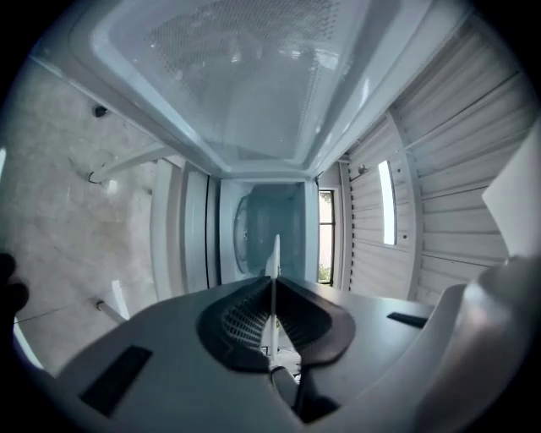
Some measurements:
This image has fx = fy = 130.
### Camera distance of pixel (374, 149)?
It's about 184.7 cm away.

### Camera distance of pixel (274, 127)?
It's about 12.5 cm away.

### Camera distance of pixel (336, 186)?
It's about 295.8 cm away.

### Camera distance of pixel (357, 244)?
It's about 255.4 cm away.

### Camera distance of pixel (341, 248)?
It's about 284.6 cm away.

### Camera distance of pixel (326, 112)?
It's about 9.3 cm away.

